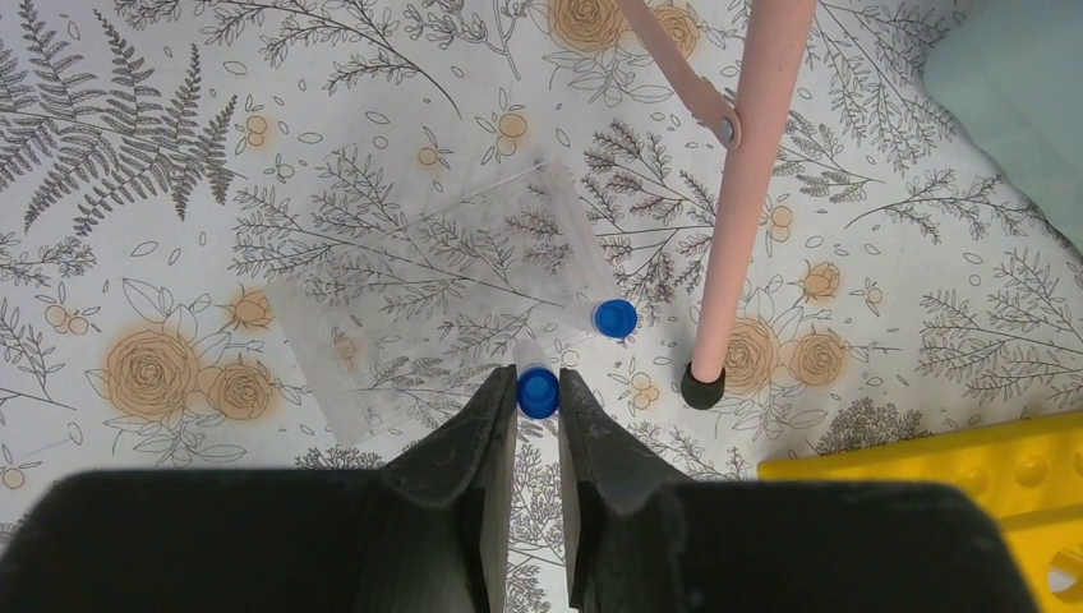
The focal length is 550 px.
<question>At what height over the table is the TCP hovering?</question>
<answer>~11.4 cm.</answer>
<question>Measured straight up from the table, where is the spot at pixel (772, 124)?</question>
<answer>~12.9 cm.</answer>
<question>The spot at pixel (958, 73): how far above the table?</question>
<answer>~2.7 cm.</answer>
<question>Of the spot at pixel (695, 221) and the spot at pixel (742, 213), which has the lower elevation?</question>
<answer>The spot at pixel (695, 221).</answer>
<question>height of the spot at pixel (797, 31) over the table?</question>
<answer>~14.6 cm.</answer>
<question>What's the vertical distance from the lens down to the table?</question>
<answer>~26.1 cm.</answer>
